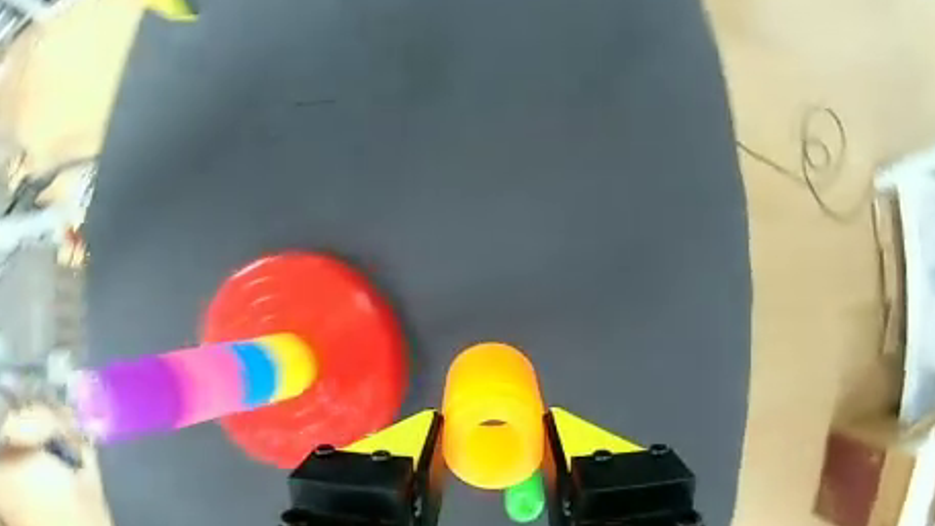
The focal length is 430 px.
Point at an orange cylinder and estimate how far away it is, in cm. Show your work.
Position in the image: (494, 436)
Edge pixels: (442, 415), (541, 415)
Apparent span = 541 − 442 = 99 px
Physical span ≈ 2.6 cm
Distance = focal length × physical span ÷ apparent span = 430 × 2.6 ÷ 99 = 11.3 cm
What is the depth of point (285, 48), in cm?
33.3
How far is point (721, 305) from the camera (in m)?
0.31
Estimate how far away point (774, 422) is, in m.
1.00
